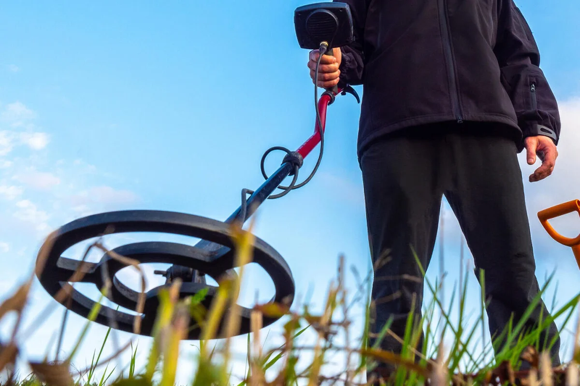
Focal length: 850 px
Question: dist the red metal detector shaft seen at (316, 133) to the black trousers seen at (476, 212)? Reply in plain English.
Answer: Measured in 3D, the distance from the red metal detector shaft seen at (316, 133) to the black trousers seen at (476, 212) is 0.64 m.

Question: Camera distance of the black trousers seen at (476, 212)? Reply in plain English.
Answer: Judging by eye, the black trousers seen at (476, 212) are 2.49 m from the camera.

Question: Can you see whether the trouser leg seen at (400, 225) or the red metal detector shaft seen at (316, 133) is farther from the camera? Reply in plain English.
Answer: Ranking the trouser leg seen at (400, 225) and the red metal detector shaft seen at (316, 133) by depth, the farther comes out as the red metal detector shaft.

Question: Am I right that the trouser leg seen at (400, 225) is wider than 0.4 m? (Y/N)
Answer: N.

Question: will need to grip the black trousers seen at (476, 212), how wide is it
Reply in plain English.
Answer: The breadth of the black trousers seen at (476, 212) is about 0.47 m.

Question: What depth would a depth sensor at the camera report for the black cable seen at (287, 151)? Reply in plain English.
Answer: Judging by eye, the black cable seen at (287, 151) is 2.73 m from the camera.

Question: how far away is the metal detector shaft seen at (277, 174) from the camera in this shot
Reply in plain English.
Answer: From the viewpoint of this photo, the metal detector shaft seen at (277, 174) is 2.70 m away.

